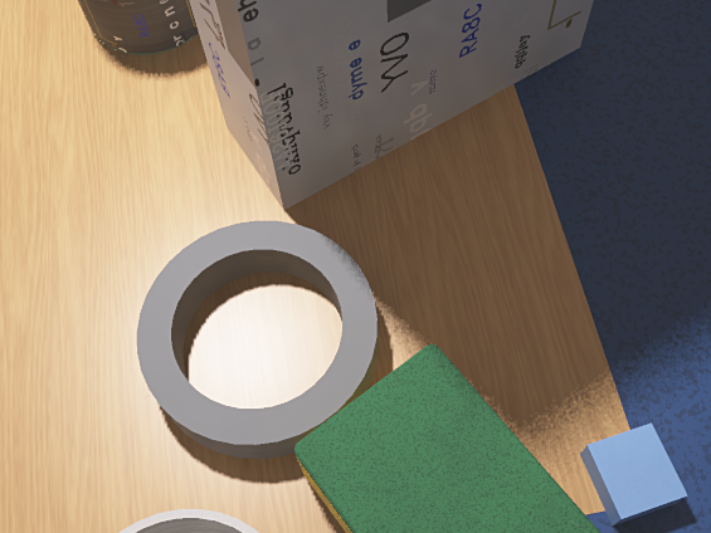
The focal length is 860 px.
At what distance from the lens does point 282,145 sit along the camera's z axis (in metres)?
0.385

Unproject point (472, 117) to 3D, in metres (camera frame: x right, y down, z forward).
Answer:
(0.062, -0.079, 0.452)

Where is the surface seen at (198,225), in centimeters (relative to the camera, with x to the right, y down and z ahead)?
(-7.9, -2.1, 43.0)

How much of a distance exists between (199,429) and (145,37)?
22.4cm

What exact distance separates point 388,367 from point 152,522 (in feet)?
0.450

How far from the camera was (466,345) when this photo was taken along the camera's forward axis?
1.298ft

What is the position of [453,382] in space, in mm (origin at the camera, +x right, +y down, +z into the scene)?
(40, 47, 345)

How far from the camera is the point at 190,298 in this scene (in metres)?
0.397

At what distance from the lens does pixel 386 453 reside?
0.334 meters

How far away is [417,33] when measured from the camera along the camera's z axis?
1.229 ft

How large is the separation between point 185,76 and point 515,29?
18.1 centimetres

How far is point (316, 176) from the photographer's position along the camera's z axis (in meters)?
0.422

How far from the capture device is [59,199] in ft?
1.444

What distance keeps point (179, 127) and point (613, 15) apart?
25.0 centimetres

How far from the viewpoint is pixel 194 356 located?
399 millimetres

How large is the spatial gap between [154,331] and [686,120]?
29.0cm

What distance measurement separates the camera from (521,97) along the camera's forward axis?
0.457 metres
